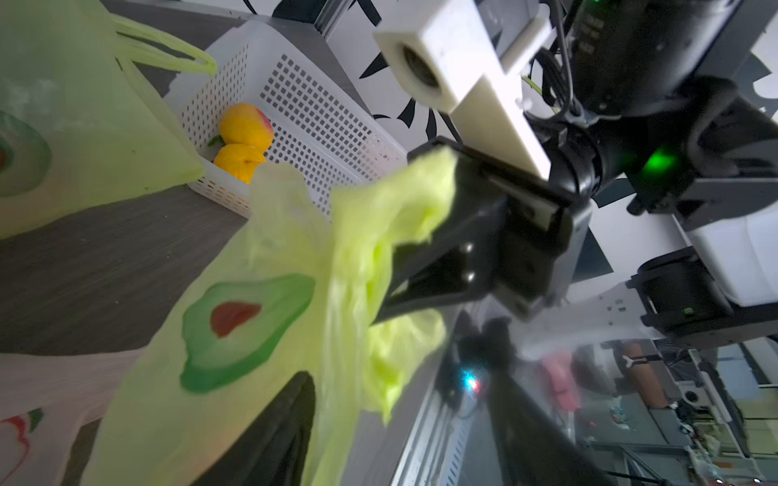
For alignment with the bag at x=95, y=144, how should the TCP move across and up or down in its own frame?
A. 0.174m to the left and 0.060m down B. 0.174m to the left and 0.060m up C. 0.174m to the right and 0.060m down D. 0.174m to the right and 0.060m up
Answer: B
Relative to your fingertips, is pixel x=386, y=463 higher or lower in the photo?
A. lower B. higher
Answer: A
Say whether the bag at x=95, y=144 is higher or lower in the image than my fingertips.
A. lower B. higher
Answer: B
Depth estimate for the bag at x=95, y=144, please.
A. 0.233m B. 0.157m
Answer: B
